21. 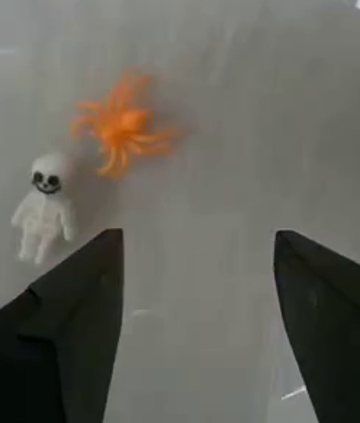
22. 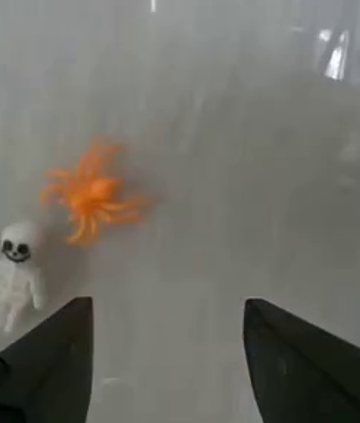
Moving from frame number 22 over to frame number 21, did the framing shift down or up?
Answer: Down.
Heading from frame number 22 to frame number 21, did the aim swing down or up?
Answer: Down.
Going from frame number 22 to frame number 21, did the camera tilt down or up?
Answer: Down.
